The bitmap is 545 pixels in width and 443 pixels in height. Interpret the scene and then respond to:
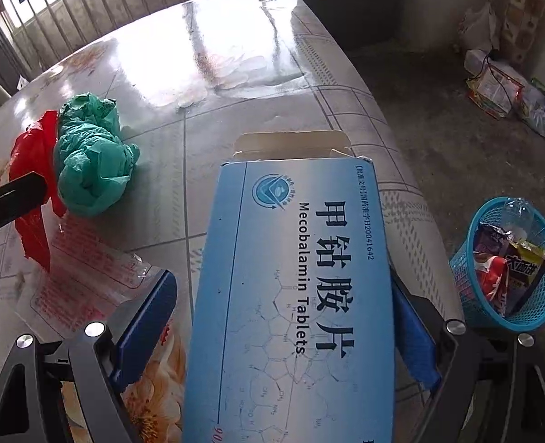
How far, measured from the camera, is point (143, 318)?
3.12 inches

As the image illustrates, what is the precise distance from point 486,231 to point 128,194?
1.830 ft

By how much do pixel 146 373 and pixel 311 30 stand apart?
13.17 inches

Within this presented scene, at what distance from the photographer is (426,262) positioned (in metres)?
0.13

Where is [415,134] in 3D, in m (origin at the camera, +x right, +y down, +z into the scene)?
(0.457, -0.268, 0.772)

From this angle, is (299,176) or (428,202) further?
(428,202)

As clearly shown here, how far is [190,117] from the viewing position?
0.20 meters

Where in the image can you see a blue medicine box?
(294,307)

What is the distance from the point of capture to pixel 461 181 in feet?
2.21

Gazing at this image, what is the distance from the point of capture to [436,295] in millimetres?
119

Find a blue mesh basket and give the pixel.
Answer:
(516, 298)

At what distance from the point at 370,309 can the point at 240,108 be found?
164 millimetres

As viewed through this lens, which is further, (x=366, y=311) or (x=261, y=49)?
(x=261, y=49)

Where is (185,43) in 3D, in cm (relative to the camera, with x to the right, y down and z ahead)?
(-10.2, -20.6, 26.6)

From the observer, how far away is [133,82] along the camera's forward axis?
9.48 inches

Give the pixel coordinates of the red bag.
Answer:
[28,152]

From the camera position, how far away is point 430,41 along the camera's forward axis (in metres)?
0.96

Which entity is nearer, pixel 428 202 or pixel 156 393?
pixel 156 393

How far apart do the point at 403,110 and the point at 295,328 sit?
95.6cm

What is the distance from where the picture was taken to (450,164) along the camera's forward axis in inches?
27.72
